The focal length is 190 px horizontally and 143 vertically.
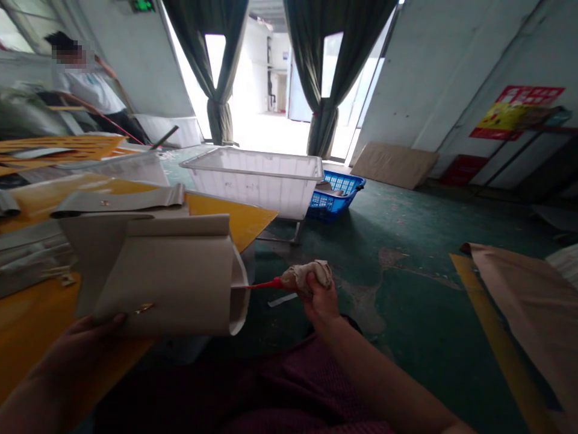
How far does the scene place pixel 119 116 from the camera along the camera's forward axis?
112.02 inches

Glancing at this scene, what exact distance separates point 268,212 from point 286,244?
2.598 ft

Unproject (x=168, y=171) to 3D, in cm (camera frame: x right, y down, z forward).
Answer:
(-168.7, -84.7, 275.9)

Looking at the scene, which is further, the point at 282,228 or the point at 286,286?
the point at 282,228

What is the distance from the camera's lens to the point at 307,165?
4.430 ft

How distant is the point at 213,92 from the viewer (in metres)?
3.390

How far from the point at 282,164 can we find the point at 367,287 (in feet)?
3.929

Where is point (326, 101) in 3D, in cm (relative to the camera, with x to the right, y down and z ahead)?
(56.2, -228.3, 287.6)

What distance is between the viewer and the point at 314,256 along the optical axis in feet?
4.434

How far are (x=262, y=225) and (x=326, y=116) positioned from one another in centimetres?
329.6

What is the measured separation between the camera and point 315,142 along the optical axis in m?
3.390

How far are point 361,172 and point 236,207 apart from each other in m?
2.927

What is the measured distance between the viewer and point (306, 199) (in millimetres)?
1045

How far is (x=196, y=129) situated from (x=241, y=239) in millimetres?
4944

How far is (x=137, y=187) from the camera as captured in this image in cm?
82.5

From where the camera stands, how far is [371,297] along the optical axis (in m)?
1.068

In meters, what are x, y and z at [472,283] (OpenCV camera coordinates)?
(1.261, 0.609, 1.269)

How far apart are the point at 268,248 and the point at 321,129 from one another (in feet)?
9.720

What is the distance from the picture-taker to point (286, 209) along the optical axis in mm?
1111
